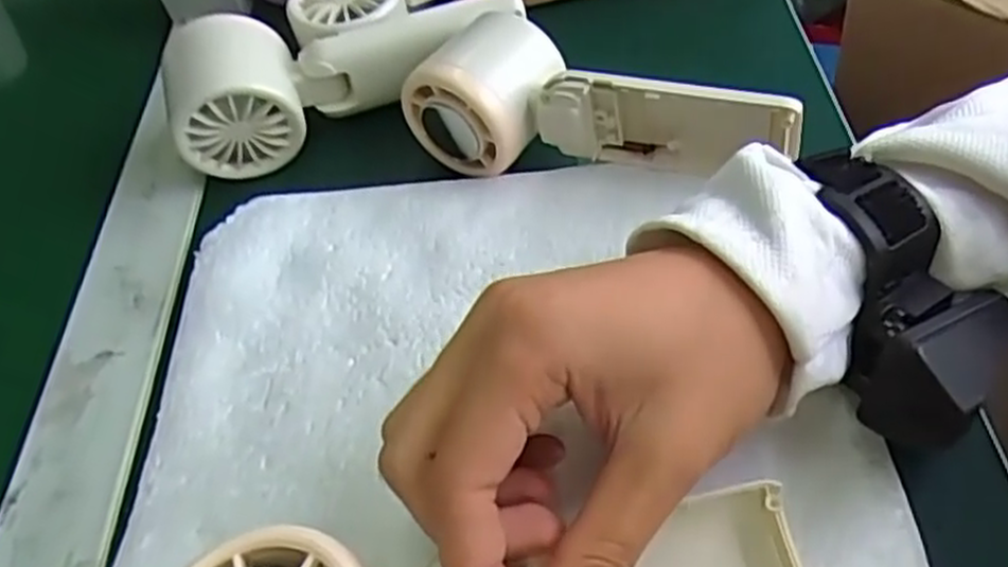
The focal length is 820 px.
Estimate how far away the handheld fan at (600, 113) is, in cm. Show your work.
Endpoints: (404, 118), (802, 103)
Real span ≈ 16.5 cm
Apparent span = √((802 - 404)² + (118 - 103)²) = 398 px
Distance from the camera = focal length · real span / apparent span = 820 · 16.5 / 398 = 34.0 cm
